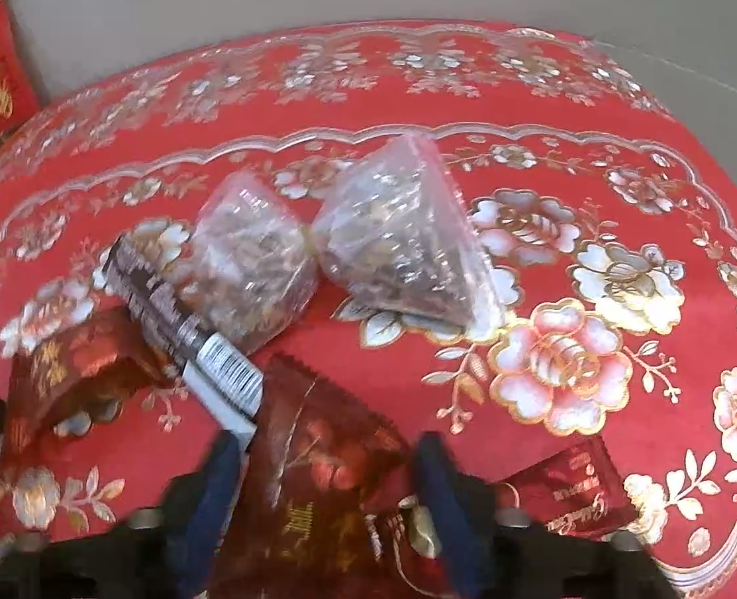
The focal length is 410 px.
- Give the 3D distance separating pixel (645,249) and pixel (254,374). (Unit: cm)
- It's about 19.9 cm.
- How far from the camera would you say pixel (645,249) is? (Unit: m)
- Around 0.179 m.
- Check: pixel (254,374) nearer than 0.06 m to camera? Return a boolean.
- false
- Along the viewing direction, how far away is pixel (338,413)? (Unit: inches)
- I'd estimate 4.3 in.
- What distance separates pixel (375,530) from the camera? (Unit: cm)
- Its depth is about 11.1 cm.
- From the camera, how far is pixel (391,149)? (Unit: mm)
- Approximately 165 mm.
